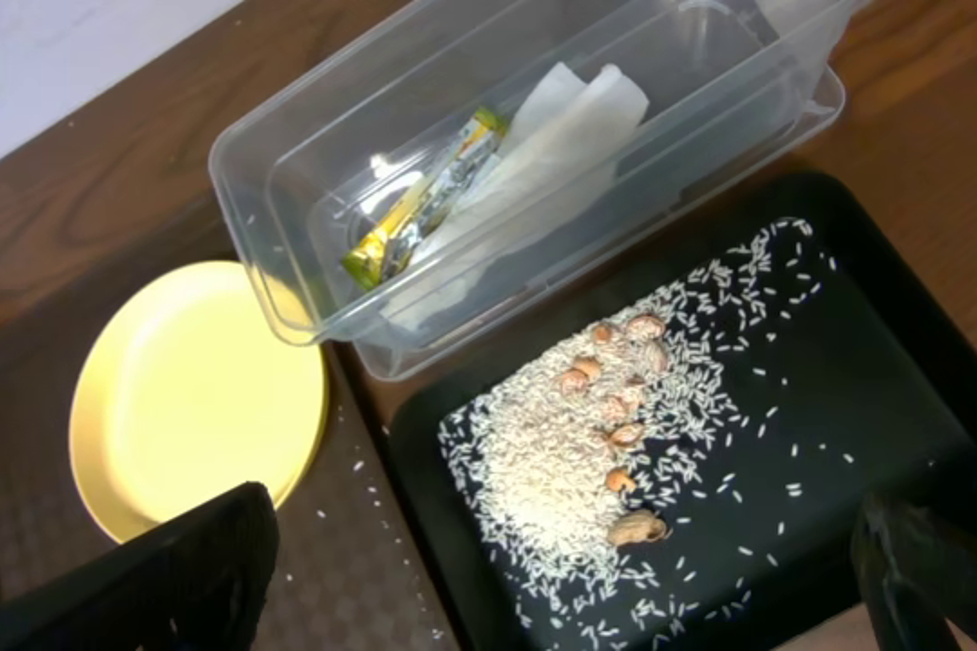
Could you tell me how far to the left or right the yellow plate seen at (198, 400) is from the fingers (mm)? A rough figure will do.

The arm's lateral step to align the jaws with the yellow plate is 238 millimeters to the left.

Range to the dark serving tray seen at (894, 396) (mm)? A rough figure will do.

From where the picture was taken, the dark serving tray seen at (894, 396) is about 298 millimeters away.

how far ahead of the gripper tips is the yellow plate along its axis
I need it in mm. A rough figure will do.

Looking down the gripper's axis, the fingertips are behind the yellow plate by 255 millimeters.

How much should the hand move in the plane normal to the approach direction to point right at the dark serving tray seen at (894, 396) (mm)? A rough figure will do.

The sideways and vertical offset from the gripper's axis to the dark serving tray seen at (894, 396) is 171 millimeters to the right and 87 millimeters down.

